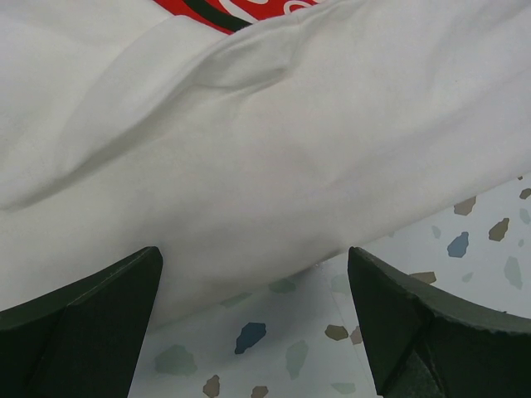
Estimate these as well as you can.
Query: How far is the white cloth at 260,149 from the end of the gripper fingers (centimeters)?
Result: 5.3 centimeters
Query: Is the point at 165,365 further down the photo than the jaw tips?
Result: yes
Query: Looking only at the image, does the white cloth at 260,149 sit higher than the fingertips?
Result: yes
